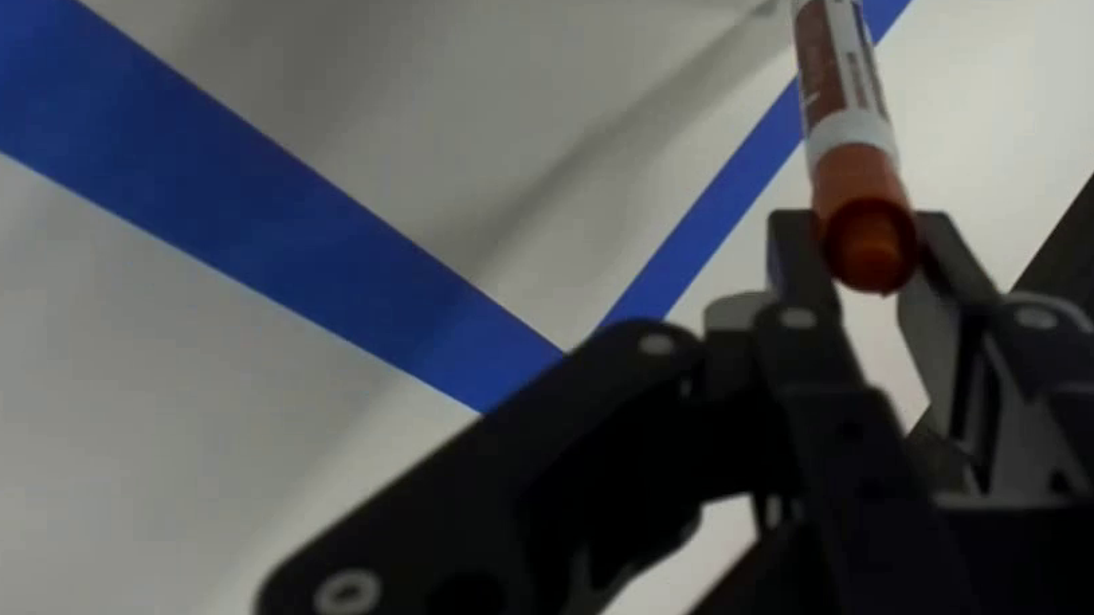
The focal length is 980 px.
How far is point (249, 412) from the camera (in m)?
0.193
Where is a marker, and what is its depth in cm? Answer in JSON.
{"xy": [840, 73], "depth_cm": 20.2}
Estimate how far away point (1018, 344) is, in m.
0.122
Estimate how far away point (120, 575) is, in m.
0.187
